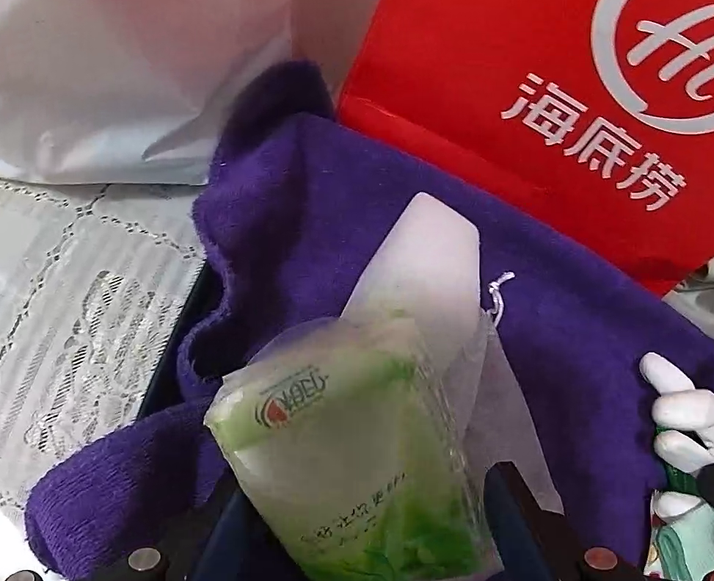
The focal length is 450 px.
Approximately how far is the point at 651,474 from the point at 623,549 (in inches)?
2.10

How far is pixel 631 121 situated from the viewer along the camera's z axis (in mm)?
161

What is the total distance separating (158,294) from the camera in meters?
0.17

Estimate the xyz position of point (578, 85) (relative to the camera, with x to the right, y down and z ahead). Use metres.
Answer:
(0.089, -0.088, 0.157)

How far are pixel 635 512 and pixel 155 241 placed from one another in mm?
269

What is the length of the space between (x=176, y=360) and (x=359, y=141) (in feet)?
0.42

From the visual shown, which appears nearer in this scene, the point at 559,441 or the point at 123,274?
the point at 123,274

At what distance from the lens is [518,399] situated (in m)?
0.19

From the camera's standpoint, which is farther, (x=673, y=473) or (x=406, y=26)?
(x=673, y=473)

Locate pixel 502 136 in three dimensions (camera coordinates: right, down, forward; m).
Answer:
(0.064, -0.071, 0.188)

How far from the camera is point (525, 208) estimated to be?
0.21m

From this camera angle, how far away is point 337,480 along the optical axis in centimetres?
9.7

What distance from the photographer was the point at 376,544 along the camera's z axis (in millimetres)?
98

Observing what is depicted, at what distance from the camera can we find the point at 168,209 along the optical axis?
0.19 meters

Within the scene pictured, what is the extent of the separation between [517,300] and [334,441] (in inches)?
6.14

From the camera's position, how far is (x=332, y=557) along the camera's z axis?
0.10m

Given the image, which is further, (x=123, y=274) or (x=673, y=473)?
(x=673, y=473)
